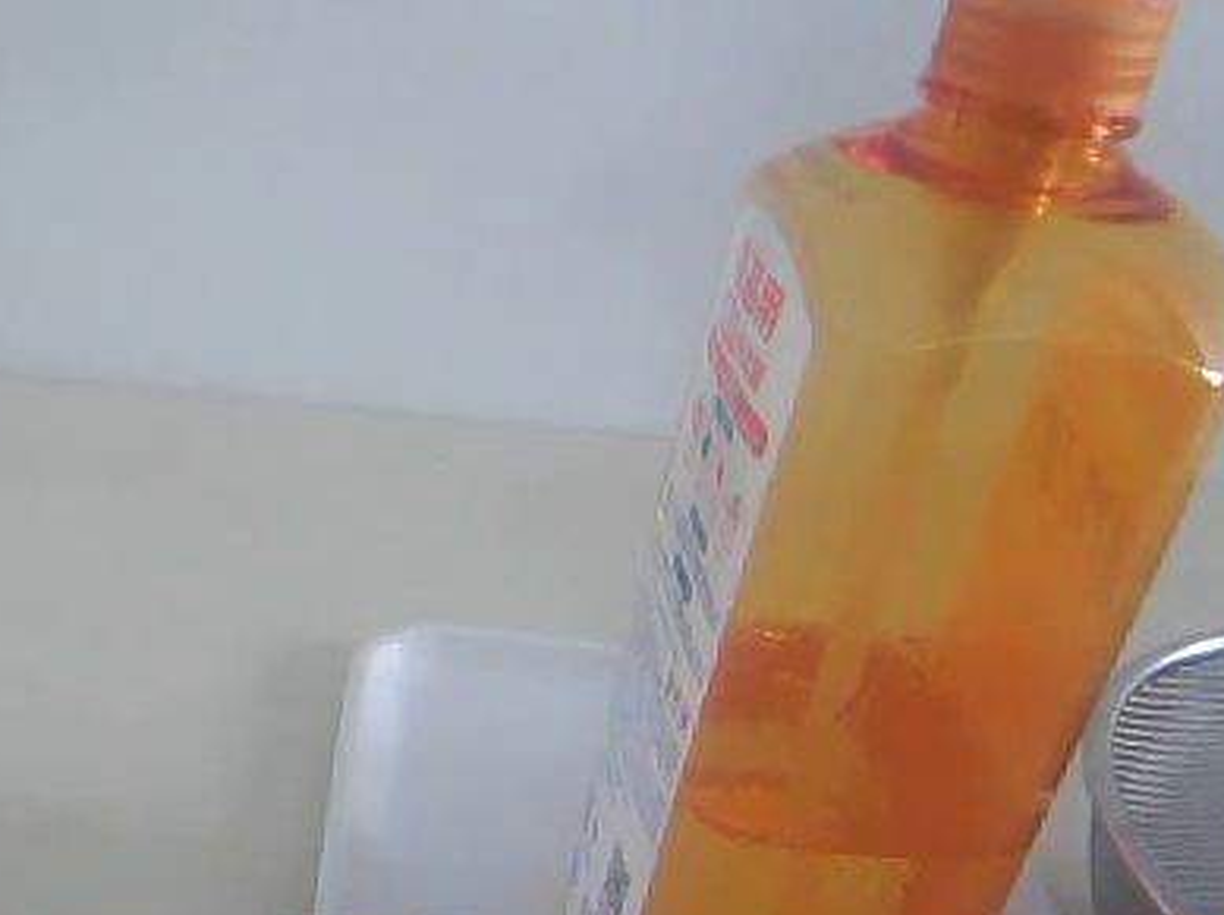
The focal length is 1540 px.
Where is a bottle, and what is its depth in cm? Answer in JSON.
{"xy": [964, 388], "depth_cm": 23.3}
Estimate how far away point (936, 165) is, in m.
0.239
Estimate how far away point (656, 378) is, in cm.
64.0
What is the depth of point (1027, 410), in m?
0.234
